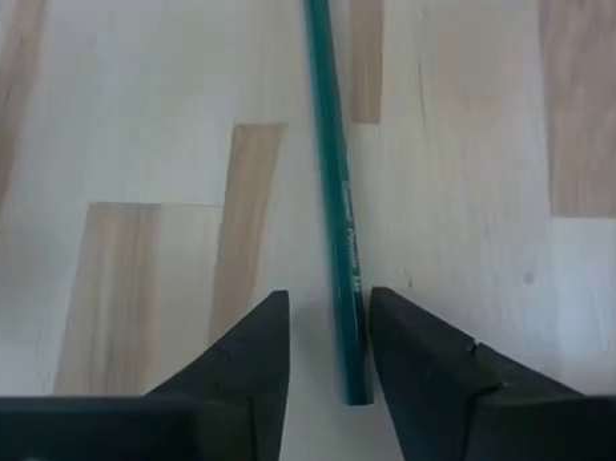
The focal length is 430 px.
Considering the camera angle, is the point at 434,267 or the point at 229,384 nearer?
the point at 229,384

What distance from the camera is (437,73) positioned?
0.125 metres

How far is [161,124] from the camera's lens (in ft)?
0.439

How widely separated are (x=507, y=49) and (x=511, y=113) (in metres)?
0.019

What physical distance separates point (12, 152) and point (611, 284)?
17.8cm

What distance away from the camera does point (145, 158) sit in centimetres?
13.2

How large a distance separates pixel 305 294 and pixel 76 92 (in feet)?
0.333

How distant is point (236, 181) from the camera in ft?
0.415

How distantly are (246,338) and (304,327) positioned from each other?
3.9 centimetres

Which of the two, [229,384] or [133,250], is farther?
[133,250]

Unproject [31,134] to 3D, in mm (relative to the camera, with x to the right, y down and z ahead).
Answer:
(-92, -32, 139)

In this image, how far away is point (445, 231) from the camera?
0.379 ft

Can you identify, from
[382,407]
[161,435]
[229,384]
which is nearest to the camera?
[161,435]

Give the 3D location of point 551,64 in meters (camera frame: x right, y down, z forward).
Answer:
(0.066, -0.045, 0.122)

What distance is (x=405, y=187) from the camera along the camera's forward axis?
11.9cm

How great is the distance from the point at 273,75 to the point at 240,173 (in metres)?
0.033

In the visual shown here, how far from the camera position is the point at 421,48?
0.418ft

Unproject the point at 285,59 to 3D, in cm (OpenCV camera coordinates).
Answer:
(-0.7, -5.2, 13.3)

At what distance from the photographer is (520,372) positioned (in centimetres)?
6.7

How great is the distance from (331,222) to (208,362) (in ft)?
0.195

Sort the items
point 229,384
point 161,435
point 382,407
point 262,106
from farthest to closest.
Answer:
point 262,106
point 382,407
point 229,384
point 161,435

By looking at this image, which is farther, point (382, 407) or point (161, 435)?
point (382, 407)

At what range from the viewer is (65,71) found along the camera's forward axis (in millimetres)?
143
